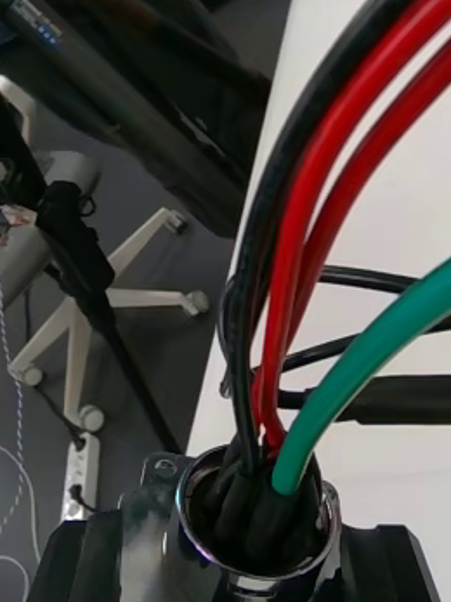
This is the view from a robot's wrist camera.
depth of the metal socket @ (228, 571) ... 9.3 centimeters.
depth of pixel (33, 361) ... 199.5 centimeters.
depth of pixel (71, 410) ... 166.8 centimeters.
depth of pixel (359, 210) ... 47.1 centimeters.
